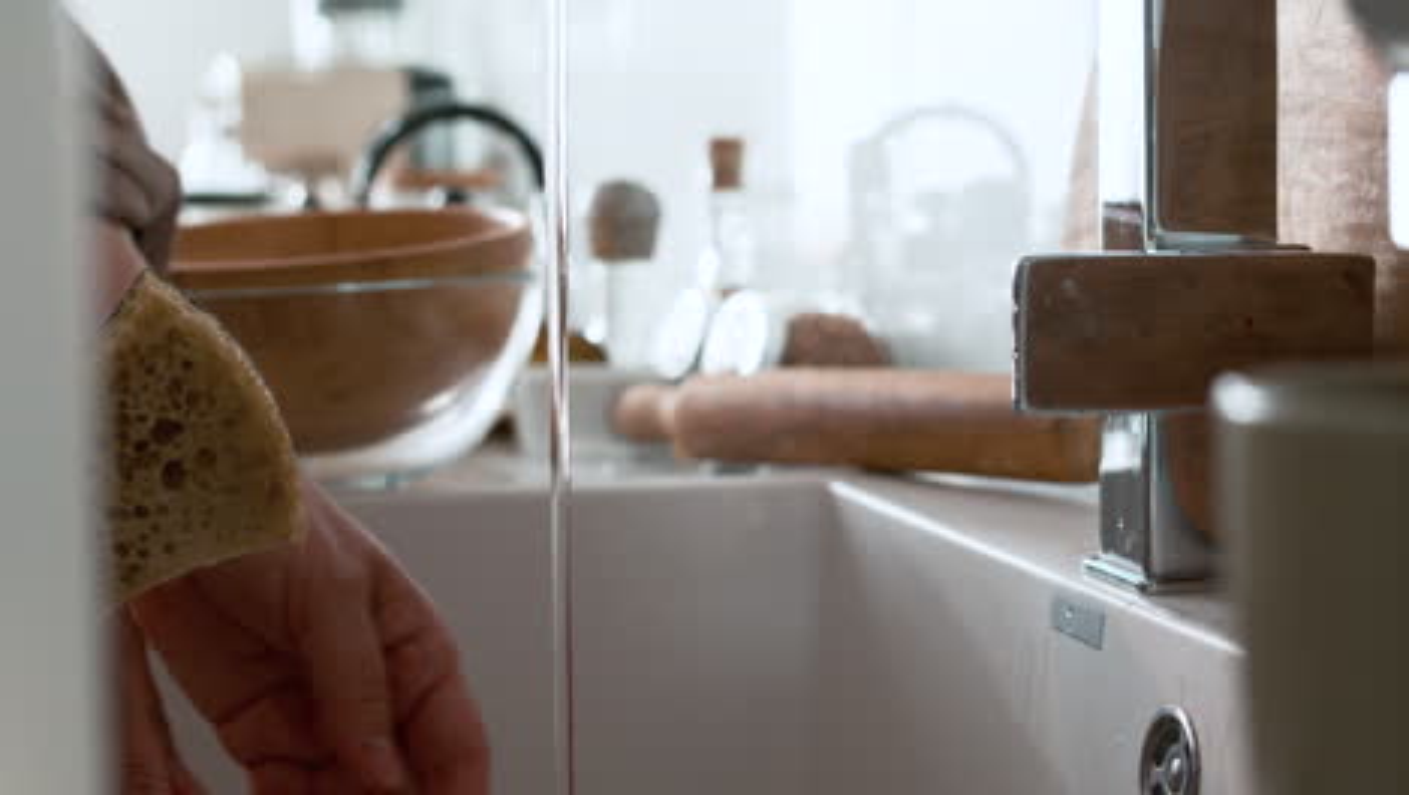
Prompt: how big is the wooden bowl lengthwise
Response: around 0.7 ft

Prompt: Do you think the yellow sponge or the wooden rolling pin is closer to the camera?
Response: the yellow sponge

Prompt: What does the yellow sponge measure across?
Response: around 0.2 ft

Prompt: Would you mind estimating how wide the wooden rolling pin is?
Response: around 0.2 ft

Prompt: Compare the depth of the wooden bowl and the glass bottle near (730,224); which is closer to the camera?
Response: the wooden bowl

